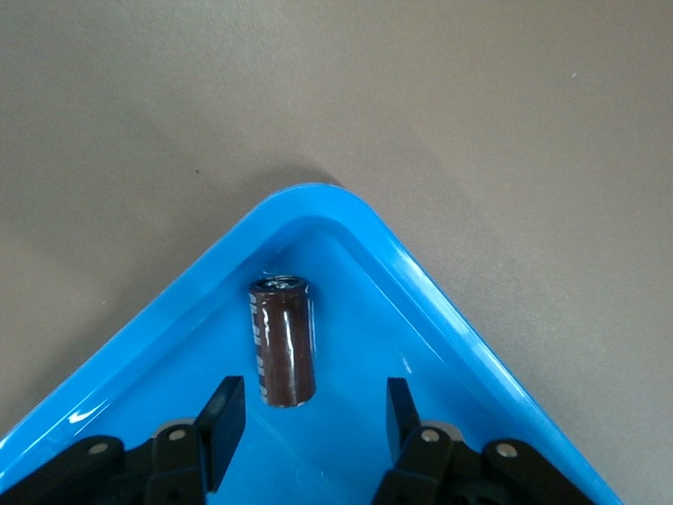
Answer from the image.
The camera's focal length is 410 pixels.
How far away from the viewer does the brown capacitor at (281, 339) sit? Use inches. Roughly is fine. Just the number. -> 8
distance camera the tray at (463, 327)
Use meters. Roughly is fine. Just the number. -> 0.19
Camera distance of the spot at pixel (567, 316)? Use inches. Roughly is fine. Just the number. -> 9
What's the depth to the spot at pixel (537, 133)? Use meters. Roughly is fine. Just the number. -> 0.21
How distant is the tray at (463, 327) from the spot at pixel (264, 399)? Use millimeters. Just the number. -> 106
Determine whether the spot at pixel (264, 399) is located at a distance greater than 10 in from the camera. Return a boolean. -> False
